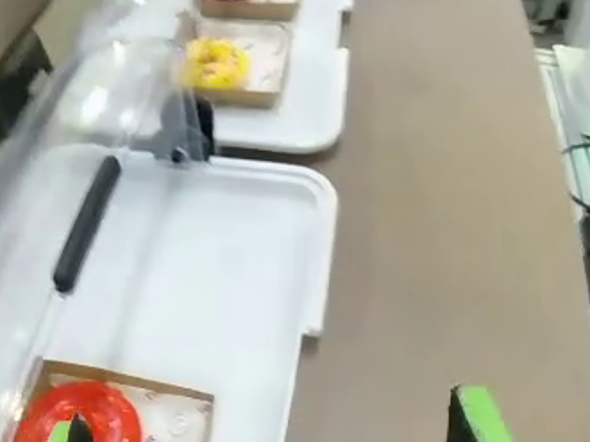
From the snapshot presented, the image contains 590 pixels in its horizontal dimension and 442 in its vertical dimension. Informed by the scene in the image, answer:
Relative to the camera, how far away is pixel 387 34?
821 mm

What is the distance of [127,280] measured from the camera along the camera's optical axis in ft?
1.82

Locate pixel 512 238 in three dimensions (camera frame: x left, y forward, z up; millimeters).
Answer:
(-214, 613, -17)

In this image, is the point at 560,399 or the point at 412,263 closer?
the point at 560,399

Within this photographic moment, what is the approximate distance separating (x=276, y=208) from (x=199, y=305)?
126 millimetres

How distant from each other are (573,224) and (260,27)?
0.45 meters

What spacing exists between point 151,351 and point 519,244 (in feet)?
1.18

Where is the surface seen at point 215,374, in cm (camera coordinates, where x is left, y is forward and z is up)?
(6.2, 50.1, -12.2)

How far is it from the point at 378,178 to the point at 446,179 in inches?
2.84

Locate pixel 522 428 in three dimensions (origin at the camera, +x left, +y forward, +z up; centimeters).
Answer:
(-18.9, 48.9, -16.6)

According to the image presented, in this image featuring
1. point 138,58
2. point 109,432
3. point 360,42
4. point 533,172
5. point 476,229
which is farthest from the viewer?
point 360,42

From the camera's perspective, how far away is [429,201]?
64.0 cm

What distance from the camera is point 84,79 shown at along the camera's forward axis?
1.541ft

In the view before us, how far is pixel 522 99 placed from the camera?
75.4 centimetres

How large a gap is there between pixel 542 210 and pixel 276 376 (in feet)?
1.09

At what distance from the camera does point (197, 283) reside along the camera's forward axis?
555 millimetres

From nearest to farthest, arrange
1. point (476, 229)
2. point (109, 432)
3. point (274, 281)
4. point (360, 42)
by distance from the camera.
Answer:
1. point (109, 432)
2. point (274, 281)
3. point (476, 229)
4. point (360, 42)

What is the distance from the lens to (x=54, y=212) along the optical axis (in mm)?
394

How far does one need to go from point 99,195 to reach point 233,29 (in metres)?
0.50

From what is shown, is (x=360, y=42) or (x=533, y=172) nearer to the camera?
(x=533, y=172)

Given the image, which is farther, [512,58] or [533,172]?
[512,58]

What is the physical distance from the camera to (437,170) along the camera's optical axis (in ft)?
2.19

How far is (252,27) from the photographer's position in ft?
2.63
